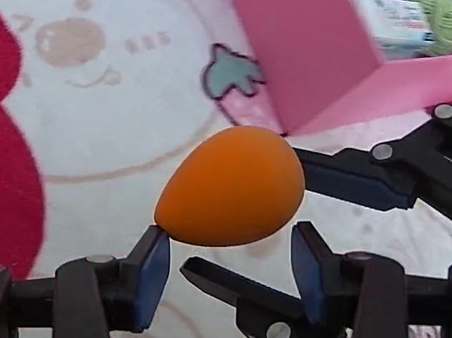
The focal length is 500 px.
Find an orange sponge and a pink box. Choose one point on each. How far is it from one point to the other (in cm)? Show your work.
Orange sponge: at (236, 188), depth ≈ 14.5 cm
Pink box: at (328, 75), depth ≈ 31.2 cm
Offset in the image plane ≈ 7.9 cm
Depth offset = 31.2 − 14.5 = 16.7 cm
Straight-line distance = √(offset in the image plane² + depth offset²) = √(7.9² + 16.7²) = 18.5 cm
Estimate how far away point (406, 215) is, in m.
0.376
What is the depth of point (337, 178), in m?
0.165
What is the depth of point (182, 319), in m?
0.268
